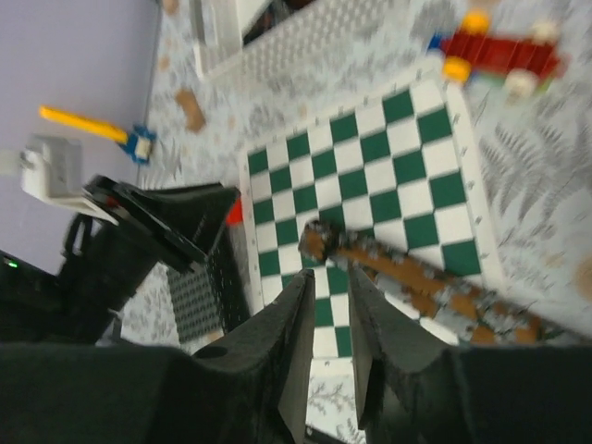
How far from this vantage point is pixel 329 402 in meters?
0.483

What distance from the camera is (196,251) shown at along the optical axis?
372mm

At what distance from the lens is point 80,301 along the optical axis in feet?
1.056

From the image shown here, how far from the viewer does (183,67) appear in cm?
72.7

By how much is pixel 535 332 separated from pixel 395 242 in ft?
0.546

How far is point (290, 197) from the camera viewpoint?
21.54 inches

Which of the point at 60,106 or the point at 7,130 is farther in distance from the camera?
the point at 60,106

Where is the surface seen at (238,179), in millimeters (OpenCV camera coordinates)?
(-85, -63, 614)

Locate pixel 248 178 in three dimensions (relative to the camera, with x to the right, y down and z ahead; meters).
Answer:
(-0.069, -0.063, 0.601)

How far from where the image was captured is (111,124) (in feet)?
2.675

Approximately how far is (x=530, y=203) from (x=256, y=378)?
0.390 meters

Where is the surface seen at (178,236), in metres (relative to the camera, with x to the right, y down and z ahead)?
(-0.101, 0.013, 0.358)

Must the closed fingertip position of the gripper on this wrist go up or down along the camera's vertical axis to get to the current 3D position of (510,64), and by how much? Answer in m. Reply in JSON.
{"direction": "up", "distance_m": 0.164}

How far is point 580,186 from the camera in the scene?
0.339 metres

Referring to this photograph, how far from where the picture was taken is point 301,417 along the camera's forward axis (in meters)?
0.106

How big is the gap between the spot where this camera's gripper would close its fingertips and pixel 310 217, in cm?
37.6

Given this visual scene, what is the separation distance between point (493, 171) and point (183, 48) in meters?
0.586

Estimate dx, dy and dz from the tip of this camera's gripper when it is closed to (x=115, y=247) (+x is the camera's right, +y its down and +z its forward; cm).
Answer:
(-15.8, 0.1, 18.6)

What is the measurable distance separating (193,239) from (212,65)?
306 millimetres

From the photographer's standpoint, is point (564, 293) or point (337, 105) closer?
point (564, 293)

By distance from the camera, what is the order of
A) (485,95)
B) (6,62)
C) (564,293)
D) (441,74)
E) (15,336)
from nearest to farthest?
(15,336) → (564,293) → (485,95) → (441,74) → (6,62)

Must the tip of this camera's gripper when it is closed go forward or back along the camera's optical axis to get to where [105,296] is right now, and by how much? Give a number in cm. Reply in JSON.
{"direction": "forward", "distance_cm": 18.3}

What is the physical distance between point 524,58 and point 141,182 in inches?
26.14

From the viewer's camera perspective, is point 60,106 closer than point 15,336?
No

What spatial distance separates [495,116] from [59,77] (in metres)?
0.725

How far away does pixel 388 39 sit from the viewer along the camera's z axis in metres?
0.475

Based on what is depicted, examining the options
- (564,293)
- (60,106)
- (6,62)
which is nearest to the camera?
(564,293)
